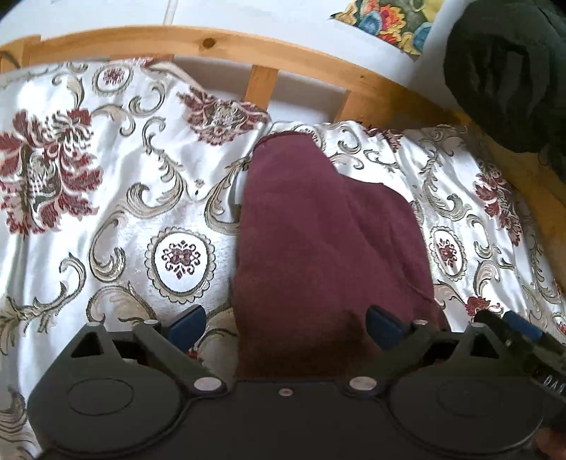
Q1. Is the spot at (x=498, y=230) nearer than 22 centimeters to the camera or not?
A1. no

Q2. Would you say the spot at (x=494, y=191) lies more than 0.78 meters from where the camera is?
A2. no

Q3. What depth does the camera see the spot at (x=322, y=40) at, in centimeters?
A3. 39.7

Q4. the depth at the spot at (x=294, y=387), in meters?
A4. 0.060

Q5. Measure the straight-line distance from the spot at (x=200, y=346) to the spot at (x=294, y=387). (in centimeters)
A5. 14.5

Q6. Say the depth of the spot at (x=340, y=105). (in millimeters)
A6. 460

